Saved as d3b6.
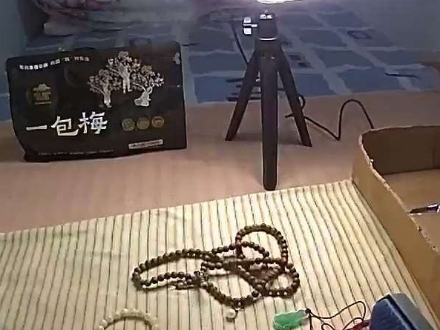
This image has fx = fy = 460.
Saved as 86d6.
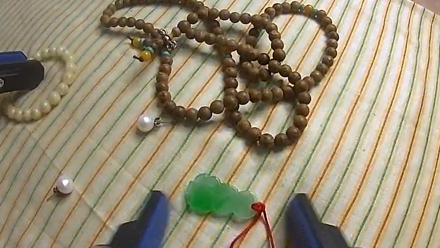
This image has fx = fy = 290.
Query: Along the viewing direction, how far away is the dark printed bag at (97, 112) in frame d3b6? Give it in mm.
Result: 599
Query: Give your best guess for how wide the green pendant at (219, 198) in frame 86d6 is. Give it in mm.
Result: 16
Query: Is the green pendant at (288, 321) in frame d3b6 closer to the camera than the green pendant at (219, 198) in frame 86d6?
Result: No
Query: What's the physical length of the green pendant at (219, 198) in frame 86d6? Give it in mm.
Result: 30
